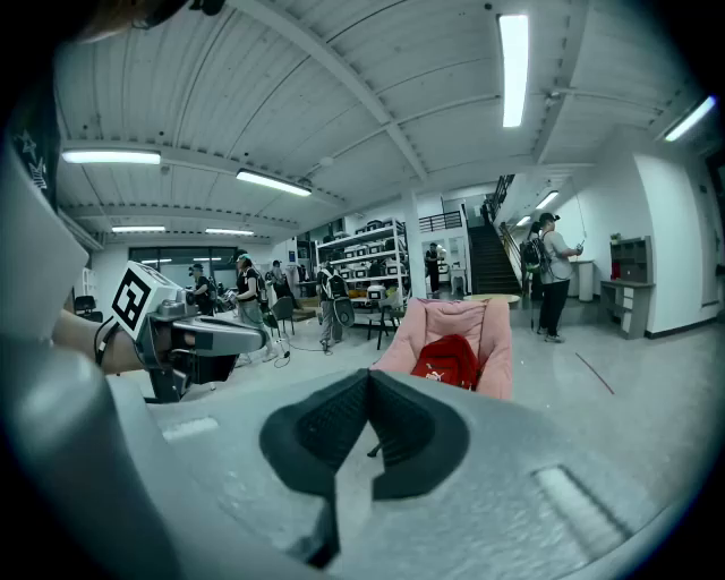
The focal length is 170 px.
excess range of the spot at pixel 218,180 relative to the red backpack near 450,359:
4.4 feet
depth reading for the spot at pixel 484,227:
17.1 feet
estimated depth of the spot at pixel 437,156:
7.7 feet
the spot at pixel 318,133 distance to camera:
5.6 feet
